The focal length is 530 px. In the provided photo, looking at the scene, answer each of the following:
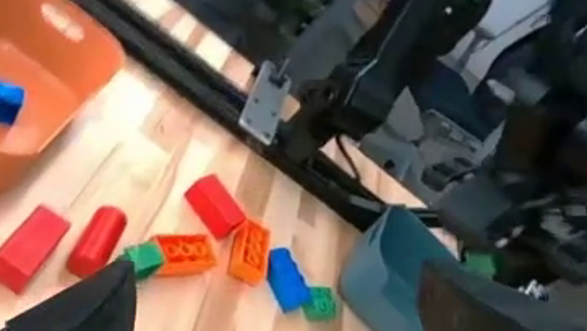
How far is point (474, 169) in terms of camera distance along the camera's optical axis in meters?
0.54

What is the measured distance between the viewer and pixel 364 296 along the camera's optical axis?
1.964 feet

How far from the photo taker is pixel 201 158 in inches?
23.85

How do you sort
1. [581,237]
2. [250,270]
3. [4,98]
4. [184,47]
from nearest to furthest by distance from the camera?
[4,98], [581,237], [250,270], [184,47]

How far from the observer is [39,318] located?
0.07 meters

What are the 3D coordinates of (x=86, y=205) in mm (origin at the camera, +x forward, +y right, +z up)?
(453, -187, -36)

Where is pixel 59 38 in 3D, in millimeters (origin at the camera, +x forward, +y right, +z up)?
(497, -230, 125)

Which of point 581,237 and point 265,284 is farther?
point 265,284

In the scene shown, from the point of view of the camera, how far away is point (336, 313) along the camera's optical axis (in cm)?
59.5

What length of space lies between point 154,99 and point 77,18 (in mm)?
144

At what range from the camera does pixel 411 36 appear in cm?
62.1

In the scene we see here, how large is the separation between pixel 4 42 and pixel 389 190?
23.65 inches

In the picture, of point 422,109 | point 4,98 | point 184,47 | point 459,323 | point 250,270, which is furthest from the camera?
point 422,109

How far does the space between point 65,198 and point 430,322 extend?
40.9cm

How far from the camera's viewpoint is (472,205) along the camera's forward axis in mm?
475

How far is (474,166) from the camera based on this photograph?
54.8cm

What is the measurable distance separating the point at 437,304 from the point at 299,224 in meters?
0.56

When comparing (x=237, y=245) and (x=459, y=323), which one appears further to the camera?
(x=237, y=245)

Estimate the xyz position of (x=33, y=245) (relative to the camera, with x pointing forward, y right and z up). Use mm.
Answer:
(362, -191, -59)

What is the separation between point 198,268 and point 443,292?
0.40 metres

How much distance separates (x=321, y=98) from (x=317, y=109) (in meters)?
0.02

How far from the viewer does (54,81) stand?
20.02 inches

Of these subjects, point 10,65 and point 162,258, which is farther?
point 10,65
